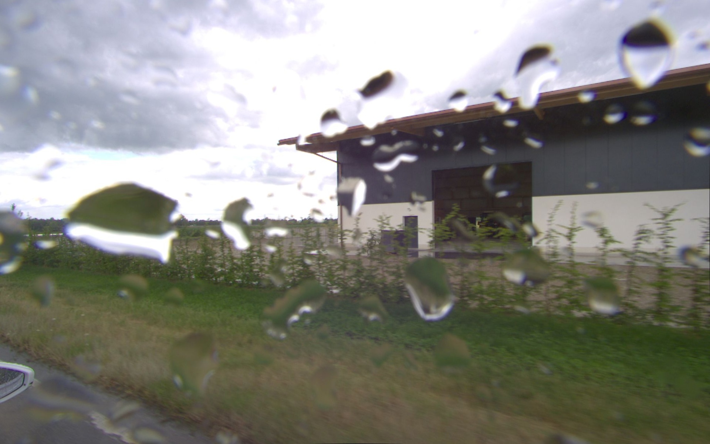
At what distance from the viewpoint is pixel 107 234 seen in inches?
537

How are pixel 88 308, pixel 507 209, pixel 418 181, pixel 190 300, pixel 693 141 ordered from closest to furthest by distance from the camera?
pixel 88 308 → pixel 190 300 → pixel 693 141 → pixel 418 181 → pixel 507 209

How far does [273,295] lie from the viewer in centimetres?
869

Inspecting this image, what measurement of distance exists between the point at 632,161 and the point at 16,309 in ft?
78.1

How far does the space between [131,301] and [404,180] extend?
19057 mm

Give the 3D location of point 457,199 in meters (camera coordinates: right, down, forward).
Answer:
(12.66, -3.48, 44.89)

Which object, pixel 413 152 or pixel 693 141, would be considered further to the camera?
pixel 413 152

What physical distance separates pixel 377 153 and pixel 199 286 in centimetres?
1807

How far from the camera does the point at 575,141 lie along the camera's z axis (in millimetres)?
19721

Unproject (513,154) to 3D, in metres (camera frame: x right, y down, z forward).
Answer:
(9.28, -4.22, 21.31)

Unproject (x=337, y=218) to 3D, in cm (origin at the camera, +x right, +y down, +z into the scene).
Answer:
(-136, -74, 2771)

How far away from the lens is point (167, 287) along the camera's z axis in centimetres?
1063

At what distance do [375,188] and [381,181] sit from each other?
0.70 metres

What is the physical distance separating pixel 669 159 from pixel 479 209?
84.0ft

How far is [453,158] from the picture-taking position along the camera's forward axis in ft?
76.0

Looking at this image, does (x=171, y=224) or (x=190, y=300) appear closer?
(x=190, y=300)

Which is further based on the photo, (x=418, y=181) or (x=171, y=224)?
(x=418, y=181)

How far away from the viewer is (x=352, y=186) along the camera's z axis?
88.9ft

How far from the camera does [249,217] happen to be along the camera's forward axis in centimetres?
1039

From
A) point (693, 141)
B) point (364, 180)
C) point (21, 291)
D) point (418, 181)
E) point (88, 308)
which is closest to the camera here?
point (88, 308)

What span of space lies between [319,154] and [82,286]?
16305 mm

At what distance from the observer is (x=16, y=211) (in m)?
26.9

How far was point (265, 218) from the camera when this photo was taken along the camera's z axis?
976 centimetres
